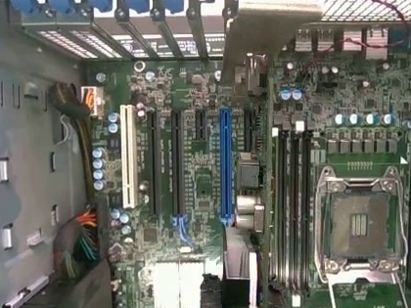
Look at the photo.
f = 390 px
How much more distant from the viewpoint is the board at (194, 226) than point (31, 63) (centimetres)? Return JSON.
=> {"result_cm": 8.1}
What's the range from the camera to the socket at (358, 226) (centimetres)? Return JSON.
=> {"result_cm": 32.6}
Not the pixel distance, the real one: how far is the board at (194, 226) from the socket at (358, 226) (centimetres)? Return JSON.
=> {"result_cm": 14.3}
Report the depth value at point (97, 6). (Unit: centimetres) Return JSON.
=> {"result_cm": 21.4}
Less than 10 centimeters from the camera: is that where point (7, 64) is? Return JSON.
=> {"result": false}
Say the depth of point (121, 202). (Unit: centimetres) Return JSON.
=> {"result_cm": 33.5}
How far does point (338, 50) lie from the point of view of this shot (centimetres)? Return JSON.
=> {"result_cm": 30.4}
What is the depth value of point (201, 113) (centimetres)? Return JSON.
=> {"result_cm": 32.8}
